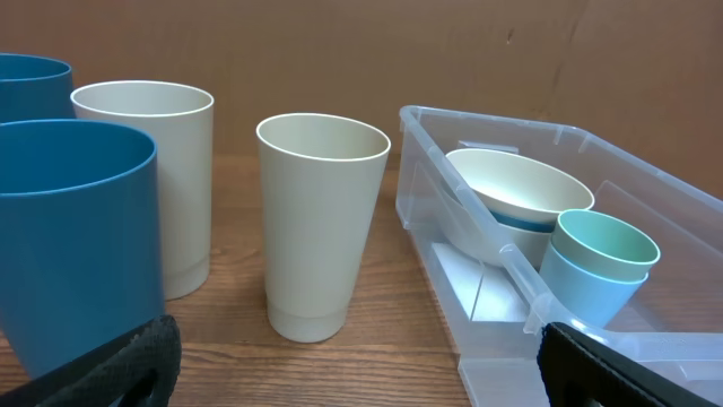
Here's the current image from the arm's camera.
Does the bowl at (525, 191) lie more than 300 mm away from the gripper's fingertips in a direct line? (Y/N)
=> Y.
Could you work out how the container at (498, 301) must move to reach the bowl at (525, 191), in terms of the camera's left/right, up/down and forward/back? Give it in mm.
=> Right by 125 mm / up by 82 mm / forward by 239 mm.
